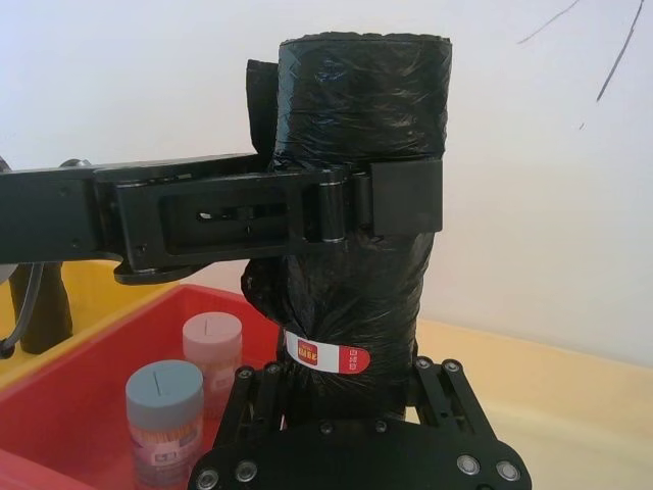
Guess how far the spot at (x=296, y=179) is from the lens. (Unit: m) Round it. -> about 0.10m
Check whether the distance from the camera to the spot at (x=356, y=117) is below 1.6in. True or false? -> false
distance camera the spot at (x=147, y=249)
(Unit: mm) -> about 93mm
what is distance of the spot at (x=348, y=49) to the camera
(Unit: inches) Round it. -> about 4in
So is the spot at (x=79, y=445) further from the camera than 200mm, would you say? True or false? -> true
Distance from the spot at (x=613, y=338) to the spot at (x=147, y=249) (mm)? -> about 475mm
